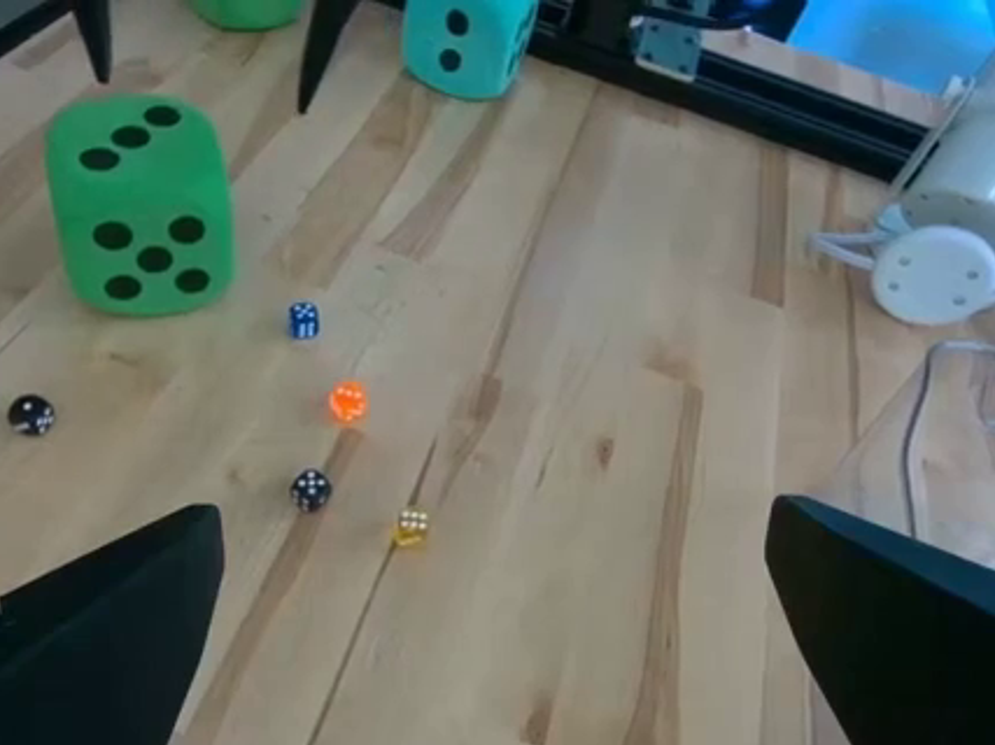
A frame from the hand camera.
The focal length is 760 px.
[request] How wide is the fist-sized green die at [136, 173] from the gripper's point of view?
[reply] 77 millimetres.
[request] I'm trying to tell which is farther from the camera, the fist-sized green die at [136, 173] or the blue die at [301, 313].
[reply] The blue die.
